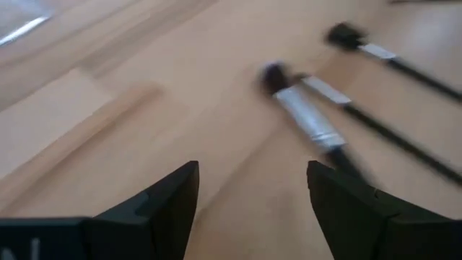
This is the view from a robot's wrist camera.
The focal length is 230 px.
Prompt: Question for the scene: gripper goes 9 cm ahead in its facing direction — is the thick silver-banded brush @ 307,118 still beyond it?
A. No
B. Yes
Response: A

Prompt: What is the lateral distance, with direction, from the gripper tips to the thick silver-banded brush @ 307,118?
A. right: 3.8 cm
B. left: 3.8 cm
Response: A

